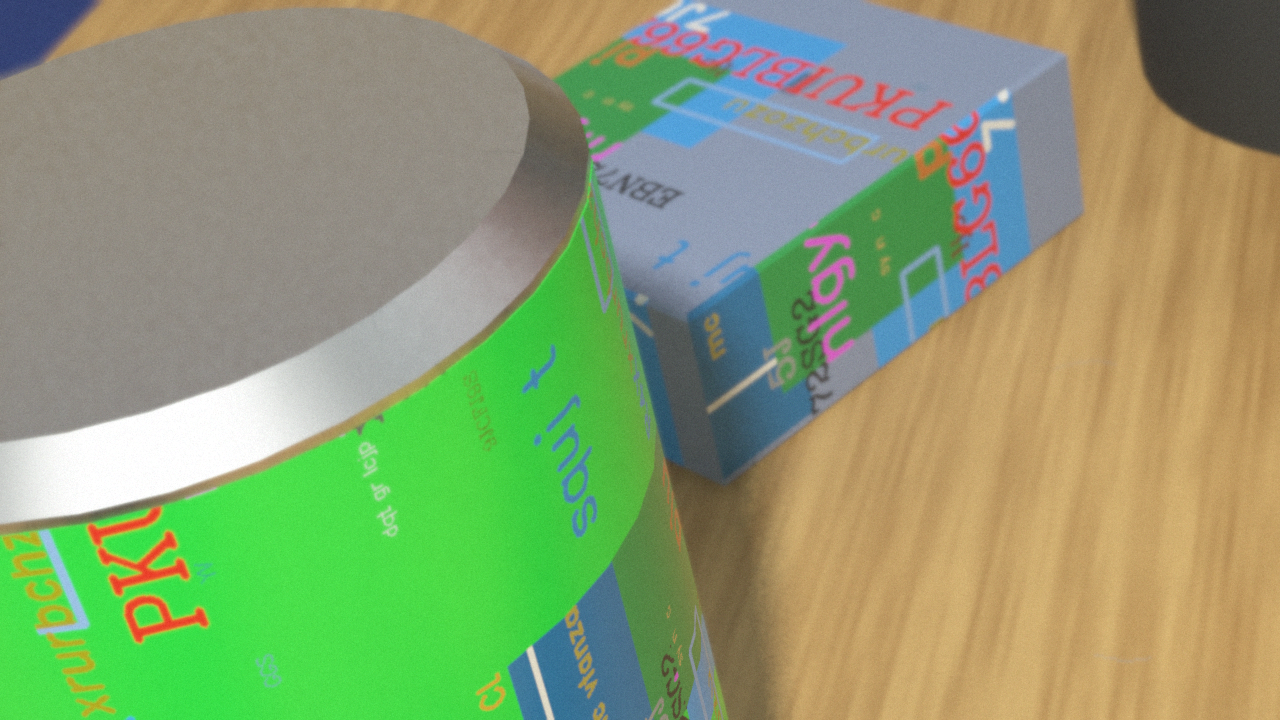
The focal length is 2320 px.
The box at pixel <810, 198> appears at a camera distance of 12.8 inches.
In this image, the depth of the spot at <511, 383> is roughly 6.8 inches.
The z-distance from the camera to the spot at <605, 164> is 13.6 inches.
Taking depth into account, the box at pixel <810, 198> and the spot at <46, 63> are 5.4 inches apart.
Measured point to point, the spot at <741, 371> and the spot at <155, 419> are 6.5 inches apart.
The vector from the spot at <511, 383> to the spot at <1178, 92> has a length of 9.1 inches.
